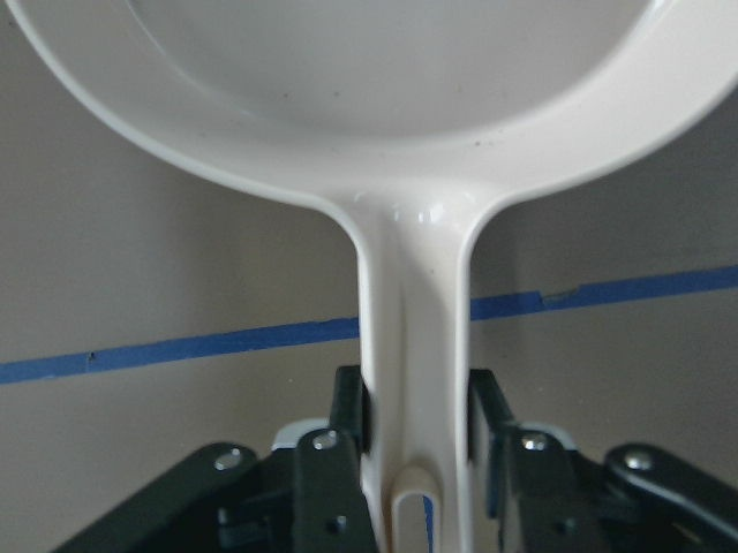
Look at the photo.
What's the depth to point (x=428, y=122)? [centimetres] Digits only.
19.5
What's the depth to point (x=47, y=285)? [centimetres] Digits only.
21.2
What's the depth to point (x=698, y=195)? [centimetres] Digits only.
21.1
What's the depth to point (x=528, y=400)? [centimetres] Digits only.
22.8
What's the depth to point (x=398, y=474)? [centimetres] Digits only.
15.6
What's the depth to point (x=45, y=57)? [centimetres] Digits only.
13.4
